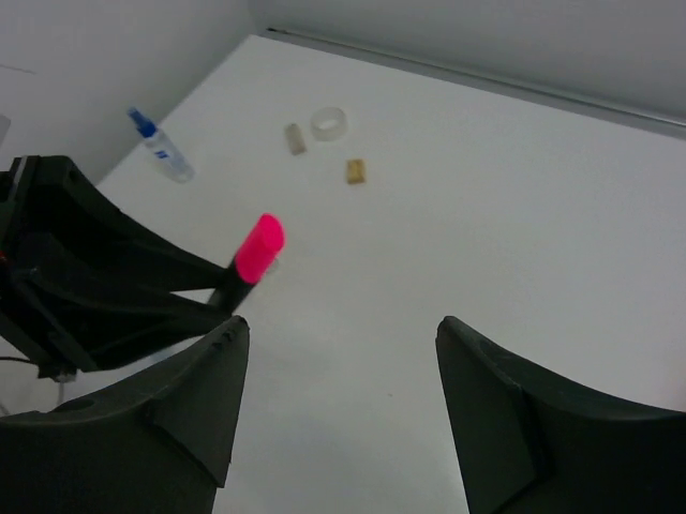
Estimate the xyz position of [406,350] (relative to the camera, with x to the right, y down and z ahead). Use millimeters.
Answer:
(60, 94, 437)

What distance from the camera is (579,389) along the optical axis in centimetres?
8.3

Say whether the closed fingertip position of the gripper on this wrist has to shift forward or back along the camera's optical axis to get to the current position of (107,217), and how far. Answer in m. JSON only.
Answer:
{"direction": "forward", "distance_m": 0.073}

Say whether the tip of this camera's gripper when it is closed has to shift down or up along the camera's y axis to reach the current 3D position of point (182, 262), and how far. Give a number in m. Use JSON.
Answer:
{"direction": "up", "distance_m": 0.022}

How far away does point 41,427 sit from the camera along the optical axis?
0.157 ft

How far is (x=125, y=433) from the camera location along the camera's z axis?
65 millimetres

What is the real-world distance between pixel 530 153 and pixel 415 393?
1.080ft

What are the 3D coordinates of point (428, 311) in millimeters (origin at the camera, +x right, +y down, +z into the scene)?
(85, 55, 453)

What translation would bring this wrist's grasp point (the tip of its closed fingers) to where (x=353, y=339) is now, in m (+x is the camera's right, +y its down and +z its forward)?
(0.007, 0.063, 0.306)

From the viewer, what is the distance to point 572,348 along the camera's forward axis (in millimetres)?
403

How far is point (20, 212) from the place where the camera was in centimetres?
18.9

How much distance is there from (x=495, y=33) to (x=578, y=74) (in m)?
0.13

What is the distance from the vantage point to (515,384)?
0.08 metres

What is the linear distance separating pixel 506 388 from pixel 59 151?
2.716 feet

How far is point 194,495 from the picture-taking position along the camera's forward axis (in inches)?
3.72

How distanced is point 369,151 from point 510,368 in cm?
52.0

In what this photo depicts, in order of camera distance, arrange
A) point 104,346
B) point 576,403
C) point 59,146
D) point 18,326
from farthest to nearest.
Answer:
point 59,146 → point 104,346 → point 18,326 → point 576,403

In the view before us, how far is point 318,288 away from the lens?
495mm

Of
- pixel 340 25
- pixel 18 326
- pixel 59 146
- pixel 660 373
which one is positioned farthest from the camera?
pixel 340 25

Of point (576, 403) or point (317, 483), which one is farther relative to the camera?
point (317, 483)

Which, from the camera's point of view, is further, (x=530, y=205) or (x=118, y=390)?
(x=530, y=205)

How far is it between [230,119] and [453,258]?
43.5 centimetres

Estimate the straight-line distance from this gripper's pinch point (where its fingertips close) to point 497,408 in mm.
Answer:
69

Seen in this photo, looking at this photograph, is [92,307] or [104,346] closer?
[92,307]

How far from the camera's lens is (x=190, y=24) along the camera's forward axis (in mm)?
791

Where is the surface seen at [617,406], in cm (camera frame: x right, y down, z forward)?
(4.5, 2.5, 7.0)

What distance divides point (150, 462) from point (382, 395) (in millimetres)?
367
